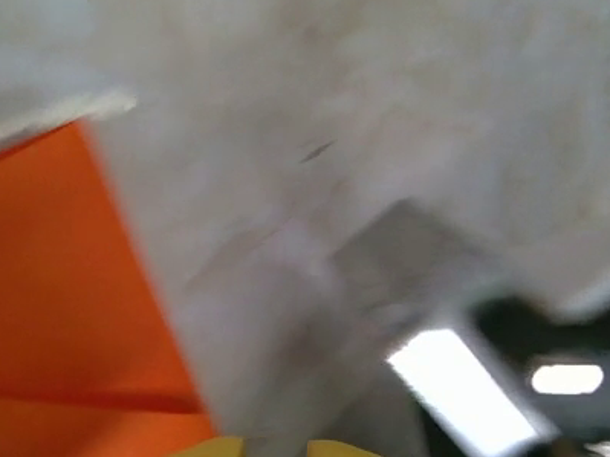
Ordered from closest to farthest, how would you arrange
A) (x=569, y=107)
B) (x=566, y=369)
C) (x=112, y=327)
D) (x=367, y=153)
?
(x=566, y=369) → (x=112, y=327) → (x=367, y=153) → (x=569, y=107)

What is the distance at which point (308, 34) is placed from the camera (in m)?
0.15

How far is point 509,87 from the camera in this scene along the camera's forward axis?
0.749 feet

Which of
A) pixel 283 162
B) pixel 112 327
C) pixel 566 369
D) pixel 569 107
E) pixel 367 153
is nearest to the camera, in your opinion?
pixel 566 369

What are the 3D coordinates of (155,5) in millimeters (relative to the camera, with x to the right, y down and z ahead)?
(-30, -44, 118)

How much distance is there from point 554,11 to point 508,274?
20.3cm

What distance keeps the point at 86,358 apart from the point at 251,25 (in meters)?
0.08

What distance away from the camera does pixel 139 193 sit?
0.12 metres

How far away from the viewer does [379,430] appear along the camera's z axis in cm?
18.3

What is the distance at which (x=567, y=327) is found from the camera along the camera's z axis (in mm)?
85

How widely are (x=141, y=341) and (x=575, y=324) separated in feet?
0.26

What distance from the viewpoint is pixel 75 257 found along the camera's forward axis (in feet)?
0.36

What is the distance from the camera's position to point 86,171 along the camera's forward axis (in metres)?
0.11

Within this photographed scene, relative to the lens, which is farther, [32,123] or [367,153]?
[367,153]

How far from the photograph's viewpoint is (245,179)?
13.8cm

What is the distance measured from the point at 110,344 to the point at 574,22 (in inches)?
9.54

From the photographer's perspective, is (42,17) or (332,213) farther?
(332,213)

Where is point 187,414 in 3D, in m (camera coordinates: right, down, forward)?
(-0.026, 0.041, 0.130)

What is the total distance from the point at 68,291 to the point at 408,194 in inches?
4.33

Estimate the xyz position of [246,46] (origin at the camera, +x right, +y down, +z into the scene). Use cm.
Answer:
(-1.3, -4.1, 13.6)

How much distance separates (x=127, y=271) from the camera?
0.384ft

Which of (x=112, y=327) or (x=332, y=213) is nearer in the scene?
(x=112, y=327)
